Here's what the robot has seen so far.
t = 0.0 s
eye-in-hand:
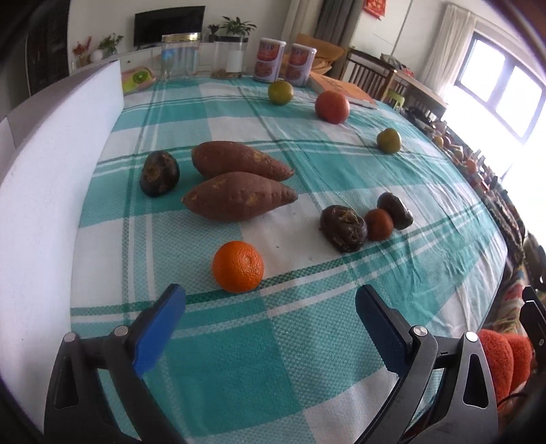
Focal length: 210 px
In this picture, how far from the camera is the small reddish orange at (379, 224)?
Its depth is about 7.1 inches.
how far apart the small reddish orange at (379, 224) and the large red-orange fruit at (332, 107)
Just about 10.0 inches.
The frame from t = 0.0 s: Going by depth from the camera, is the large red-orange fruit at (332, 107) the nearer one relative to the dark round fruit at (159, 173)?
no
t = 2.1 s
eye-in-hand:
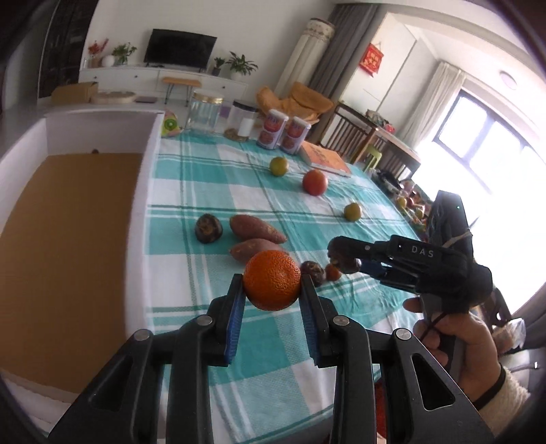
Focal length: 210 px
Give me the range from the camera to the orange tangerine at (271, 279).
Close to 4.1 inches.
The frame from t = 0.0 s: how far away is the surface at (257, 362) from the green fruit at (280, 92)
Estimated: 15.5 inches.
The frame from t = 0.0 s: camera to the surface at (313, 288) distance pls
Estimated at 6.0 inches.
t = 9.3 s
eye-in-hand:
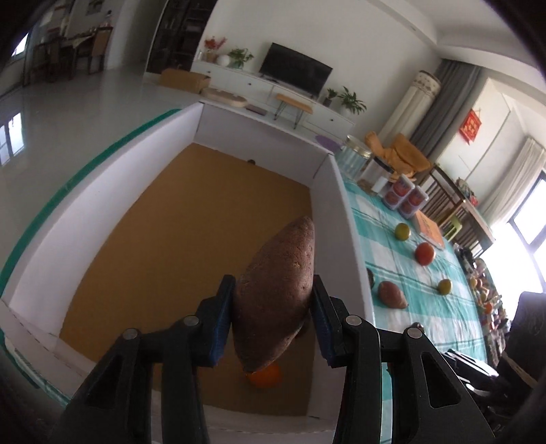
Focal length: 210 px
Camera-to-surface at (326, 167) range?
15.8 inches from the camera.
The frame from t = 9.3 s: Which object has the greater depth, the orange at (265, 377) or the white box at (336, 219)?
That would be the white box.
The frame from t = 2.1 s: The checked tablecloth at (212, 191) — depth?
Around 15.4 inches.
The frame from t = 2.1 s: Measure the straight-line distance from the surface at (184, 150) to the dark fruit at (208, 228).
approx 10.6 inches
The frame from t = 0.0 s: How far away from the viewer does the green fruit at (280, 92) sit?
12.9 inches or so.
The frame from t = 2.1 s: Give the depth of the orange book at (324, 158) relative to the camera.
About 28.1 inches from the camera.
